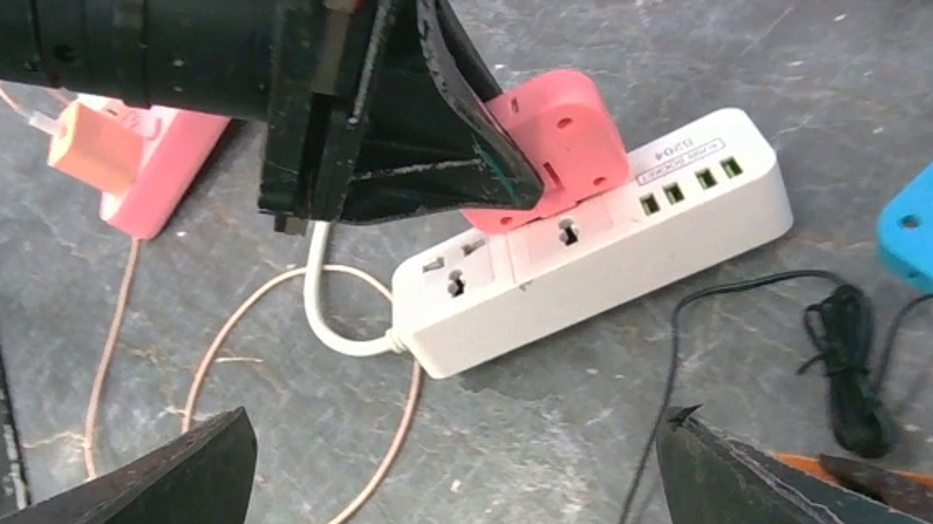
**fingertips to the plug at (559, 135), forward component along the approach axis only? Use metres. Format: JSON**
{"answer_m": 0.132}

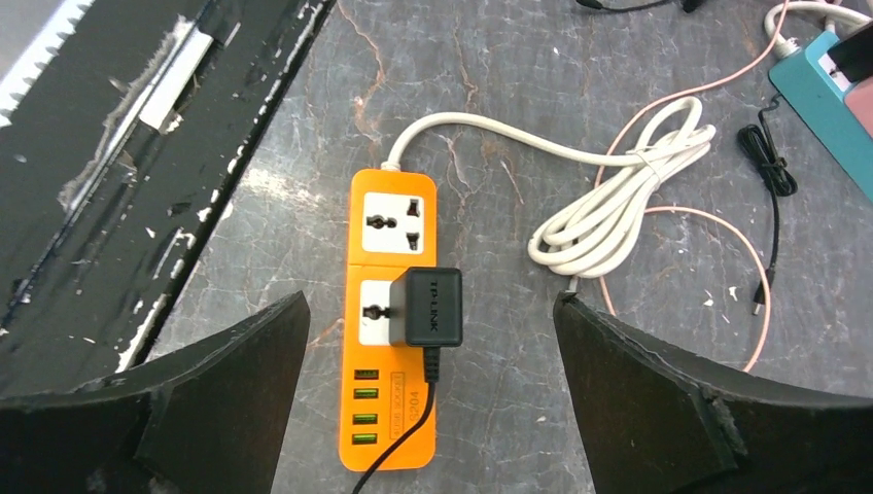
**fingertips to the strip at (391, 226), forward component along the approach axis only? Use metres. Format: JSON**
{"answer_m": 0.084}

